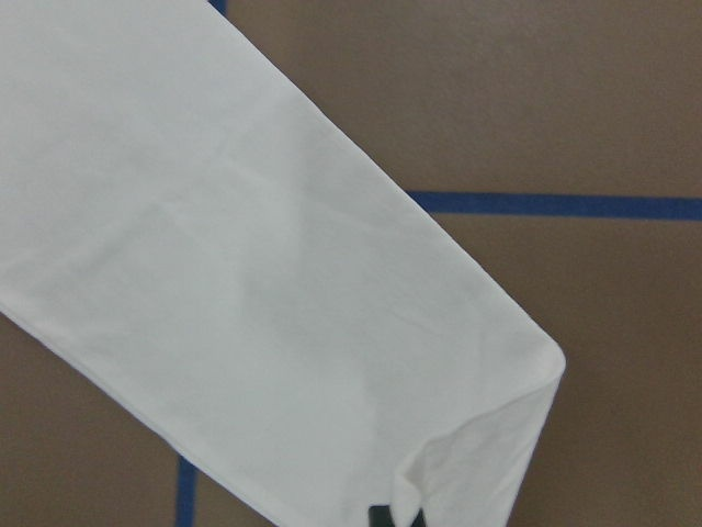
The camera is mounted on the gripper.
Please tell me the depth of the spot at pixel column 22, row 414 as seen from the camera. Answer in inches. Leave out the unit.
10.0

distance from camera to the spot at pixel column 63, row 224 in inches? Leave out the unit.
10.0

Find the distance between the spot at pixel column 601, row 425 and the camera. Answer in inches. Leave out the unit.
8.7

What distance is there between the spot at pixel column 204, row 293 and the spot at pixel column 22, row 414 in inches? Leave out the unit.
4.5

what depth is the spot at pixel column 206, row 211 at
Answer in inches. Leave out the unit.
9.7

What depth does the camera see the spot at pixel column 82, row 326 at in inches? Leave out the unit.
9.9

What distance is there between the spot at pixel column 206, row 211 and the spot at pixel column 601, row 425 in inches? Leave out the unit.
8.1

